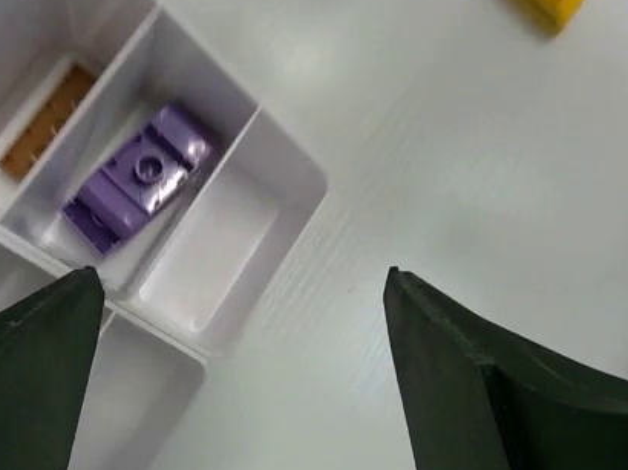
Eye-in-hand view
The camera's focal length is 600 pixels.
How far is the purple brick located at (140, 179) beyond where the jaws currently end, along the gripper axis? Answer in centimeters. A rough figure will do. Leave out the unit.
10
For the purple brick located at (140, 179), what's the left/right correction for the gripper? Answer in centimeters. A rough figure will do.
5 left
